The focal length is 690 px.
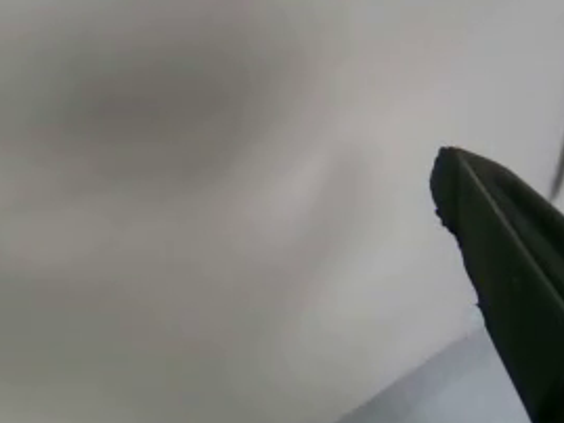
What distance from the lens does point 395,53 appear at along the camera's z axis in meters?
0.236

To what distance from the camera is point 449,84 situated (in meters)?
0.262

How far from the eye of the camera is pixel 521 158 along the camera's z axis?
32.9 cm

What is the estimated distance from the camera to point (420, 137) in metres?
0.286

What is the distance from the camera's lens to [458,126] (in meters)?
0.291
